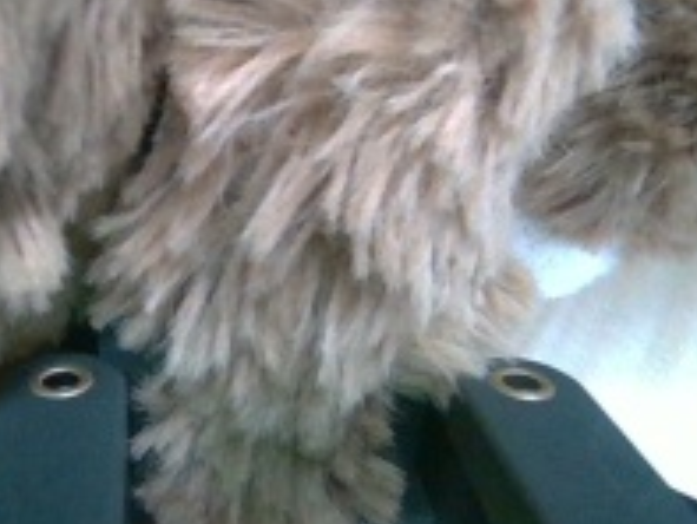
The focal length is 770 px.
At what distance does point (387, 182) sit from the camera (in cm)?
7.6

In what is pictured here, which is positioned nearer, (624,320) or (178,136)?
(178,136)

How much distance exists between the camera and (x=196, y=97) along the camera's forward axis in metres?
0.075

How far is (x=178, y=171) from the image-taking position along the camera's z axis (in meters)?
0.077

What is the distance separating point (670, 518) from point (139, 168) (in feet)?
0.187

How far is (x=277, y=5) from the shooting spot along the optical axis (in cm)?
7.6

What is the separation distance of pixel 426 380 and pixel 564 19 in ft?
0.123

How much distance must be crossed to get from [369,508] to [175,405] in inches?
0.95

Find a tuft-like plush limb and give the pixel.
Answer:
[284,387]

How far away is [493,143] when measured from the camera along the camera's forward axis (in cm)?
7.8

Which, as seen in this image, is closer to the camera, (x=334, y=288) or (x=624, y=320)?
(x=334, y=288)

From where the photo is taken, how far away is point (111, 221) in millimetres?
80

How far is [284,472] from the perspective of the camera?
8.3 cm

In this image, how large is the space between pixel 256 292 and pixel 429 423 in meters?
0.024

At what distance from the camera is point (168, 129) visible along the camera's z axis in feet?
0.254

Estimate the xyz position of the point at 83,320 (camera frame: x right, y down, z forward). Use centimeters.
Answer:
(-3.0, 0.7, 8.4)

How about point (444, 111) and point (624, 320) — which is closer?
point (444, 111)

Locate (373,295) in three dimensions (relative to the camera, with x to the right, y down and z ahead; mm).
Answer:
(2, 3, 78)
